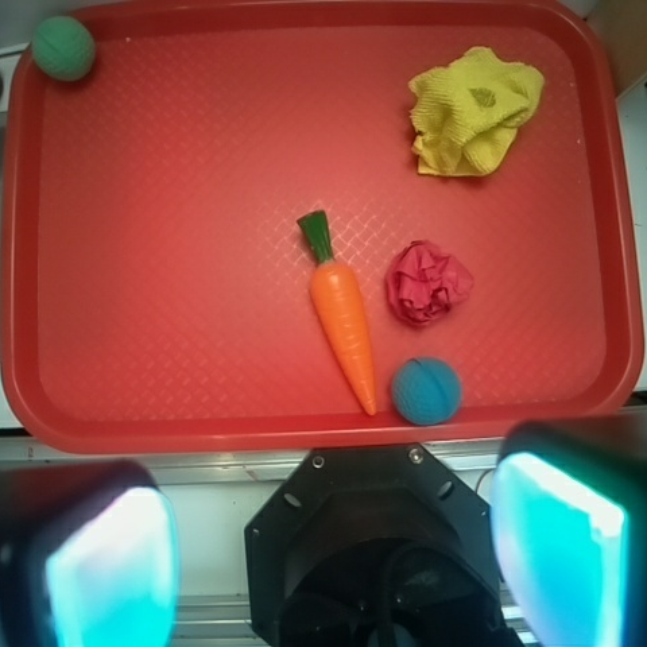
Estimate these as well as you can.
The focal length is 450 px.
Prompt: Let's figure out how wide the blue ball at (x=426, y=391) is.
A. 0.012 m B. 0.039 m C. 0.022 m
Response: B

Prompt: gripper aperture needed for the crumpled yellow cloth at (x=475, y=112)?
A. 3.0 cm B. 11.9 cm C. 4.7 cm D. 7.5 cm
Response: D

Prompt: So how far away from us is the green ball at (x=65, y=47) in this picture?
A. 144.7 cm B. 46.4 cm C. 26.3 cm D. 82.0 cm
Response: C

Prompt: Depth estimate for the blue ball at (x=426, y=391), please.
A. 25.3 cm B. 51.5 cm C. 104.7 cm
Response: A

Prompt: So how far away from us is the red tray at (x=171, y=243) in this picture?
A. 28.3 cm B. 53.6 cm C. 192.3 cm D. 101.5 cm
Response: A

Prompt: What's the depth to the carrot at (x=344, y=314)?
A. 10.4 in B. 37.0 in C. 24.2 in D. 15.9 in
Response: A

